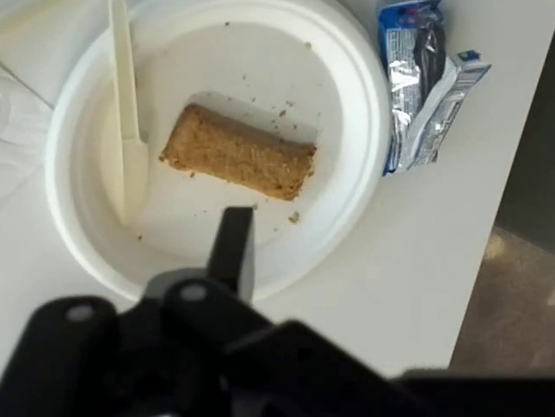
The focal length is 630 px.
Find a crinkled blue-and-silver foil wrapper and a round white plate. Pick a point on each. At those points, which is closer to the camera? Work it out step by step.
Crinkled blue-and-silver foil wrapper: at (418, 96), depth ≈ 41.8 cm
Round white plate: at (253, 48), depth ≈ 37.9 cm
Comparison: 37.9 < 41.8
Closer to the camera: round white plate
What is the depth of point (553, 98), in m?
0.70
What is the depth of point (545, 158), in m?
0.72
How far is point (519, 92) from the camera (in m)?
0.49
